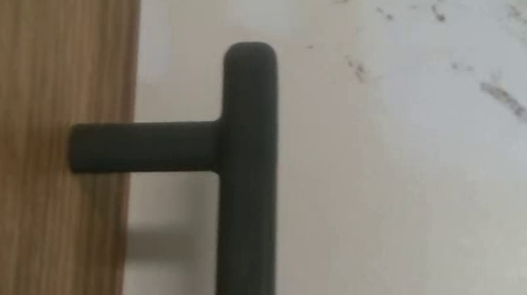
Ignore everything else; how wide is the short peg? about 13 millimetres
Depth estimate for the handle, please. about 177 millimetres
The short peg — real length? about 40 millimetres
